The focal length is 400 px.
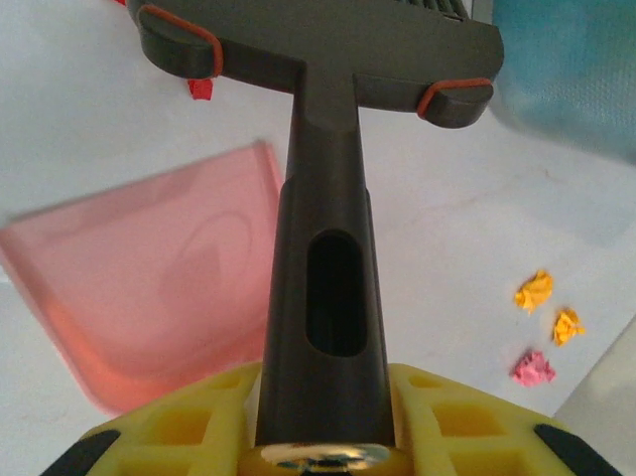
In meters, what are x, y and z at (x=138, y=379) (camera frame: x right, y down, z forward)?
(-0.116, 0.092, 0.256)

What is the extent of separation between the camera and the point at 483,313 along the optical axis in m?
0.421

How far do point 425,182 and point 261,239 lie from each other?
0.136 m

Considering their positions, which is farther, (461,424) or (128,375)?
(128,375)

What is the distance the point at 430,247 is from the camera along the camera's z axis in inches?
13.30

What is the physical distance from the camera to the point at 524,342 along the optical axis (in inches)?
19.45

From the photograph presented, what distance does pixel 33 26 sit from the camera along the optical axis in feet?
0.540

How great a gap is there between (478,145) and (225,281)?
223 millimetres

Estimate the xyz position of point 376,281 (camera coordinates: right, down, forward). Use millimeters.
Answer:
(14, 10, 93)

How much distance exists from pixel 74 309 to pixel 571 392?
0.739 metres

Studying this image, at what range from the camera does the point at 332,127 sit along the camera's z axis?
4.46 inches

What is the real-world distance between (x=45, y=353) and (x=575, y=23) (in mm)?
341

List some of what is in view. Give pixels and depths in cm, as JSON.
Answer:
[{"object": "small red scrap", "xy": [201, 89], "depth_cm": 20.1}, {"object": "brush", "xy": [324, 248], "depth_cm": 9.4}]

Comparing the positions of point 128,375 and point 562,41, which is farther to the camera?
point 128,375

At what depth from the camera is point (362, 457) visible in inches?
2.41

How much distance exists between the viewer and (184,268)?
240 mm

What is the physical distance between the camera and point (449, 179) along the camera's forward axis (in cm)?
31.6

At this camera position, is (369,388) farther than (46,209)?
No
